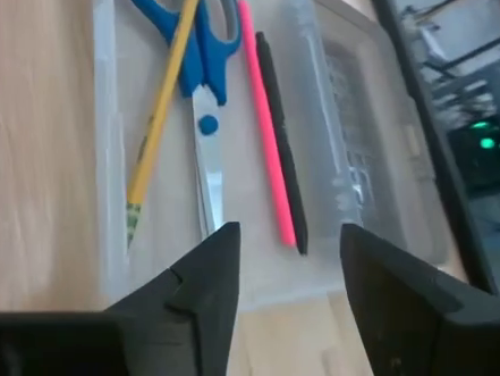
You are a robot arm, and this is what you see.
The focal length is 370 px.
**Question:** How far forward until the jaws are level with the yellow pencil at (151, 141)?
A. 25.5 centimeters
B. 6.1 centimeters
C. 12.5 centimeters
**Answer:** B

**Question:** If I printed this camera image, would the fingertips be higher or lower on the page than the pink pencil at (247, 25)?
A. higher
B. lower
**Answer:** B

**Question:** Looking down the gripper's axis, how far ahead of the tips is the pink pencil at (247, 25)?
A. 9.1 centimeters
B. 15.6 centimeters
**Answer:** B

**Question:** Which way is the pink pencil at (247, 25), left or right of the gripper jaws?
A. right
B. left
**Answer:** B

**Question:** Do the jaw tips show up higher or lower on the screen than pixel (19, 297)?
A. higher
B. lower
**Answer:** A

